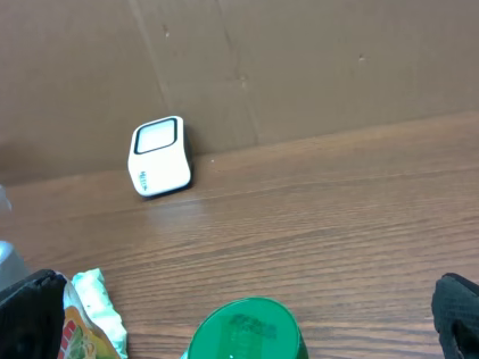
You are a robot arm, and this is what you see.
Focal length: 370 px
**Question:** How big a vertical shift, in the tool frame, aims the gripper at the green-lidded jar?
A) up 108 mm
B) down 108 mm
**Answer:** B)

**Question:** how far do the fingers have to go forward to get to the green-lidded jar
A) 77 mm
B) 35 mm
**Answer:** A)

